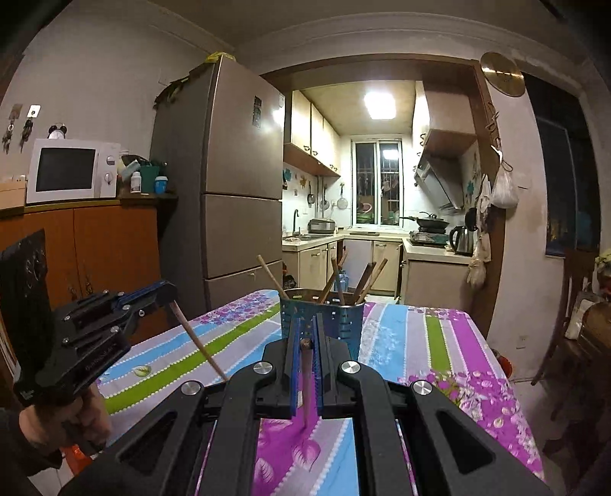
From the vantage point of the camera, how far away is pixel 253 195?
43.08 inches

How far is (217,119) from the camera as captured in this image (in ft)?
2.667

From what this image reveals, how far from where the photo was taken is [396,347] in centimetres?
46.4

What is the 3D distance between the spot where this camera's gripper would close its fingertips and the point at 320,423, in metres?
0.236

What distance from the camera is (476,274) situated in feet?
3.694

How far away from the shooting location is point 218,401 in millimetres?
65

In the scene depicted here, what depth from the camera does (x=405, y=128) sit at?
8.859 feet

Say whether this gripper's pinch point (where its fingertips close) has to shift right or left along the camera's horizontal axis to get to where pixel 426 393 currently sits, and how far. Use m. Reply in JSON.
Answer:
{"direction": "right", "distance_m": 0.041}

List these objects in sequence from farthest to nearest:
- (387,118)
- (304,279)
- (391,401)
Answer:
(387,118)
(304,279)
(391,401)

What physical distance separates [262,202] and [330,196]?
2.494 metres

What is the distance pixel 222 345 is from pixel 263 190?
0.878 metres

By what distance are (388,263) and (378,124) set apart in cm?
189.3

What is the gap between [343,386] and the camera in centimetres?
7.5

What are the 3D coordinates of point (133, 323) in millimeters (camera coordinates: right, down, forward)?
(-123, 46, 133)

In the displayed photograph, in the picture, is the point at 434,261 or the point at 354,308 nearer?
the point at 354,308

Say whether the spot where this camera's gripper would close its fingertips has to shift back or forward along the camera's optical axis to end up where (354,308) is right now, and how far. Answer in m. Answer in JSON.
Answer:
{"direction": "forward", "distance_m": 0.234}

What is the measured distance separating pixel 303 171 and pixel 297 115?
113.4 centimetres

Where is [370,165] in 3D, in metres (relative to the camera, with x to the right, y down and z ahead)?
(1.010, -1.445, 3.301)

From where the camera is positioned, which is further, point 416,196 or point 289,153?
point 416,196

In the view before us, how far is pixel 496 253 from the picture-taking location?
101.6 centimetres

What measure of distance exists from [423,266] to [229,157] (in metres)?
1.318

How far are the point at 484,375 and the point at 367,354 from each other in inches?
10.00

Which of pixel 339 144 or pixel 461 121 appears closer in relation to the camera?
pixel 461 121

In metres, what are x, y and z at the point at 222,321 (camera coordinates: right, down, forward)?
(-0.225, 0.169, 0.607)

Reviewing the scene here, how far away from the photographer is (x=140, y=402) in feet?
0.839

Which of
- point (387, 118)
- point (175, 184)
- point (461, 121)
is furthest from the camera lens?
point (387, 118)

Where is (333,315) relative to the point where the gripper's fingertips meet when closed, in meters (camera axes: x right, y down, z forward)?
(0.046, 0.052, 0.236)
